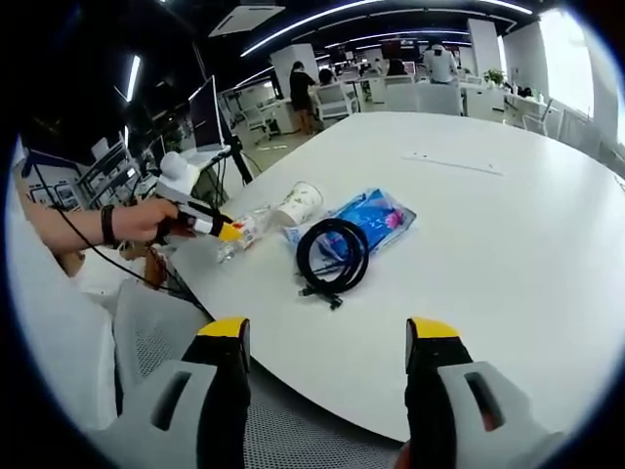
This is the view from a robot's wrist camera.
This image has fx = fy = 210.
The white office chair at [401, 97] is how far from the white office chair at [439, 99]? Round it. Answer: 23 centimeters
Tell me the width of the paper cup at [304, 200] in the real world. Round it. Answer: 6 centimeters
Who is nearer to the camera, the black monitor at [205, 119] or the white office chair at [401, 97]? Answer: the black monitor
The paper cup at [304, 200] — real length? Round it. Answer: 9 centimeters
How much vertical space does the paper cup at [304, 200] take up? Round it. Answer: 6 centimeters
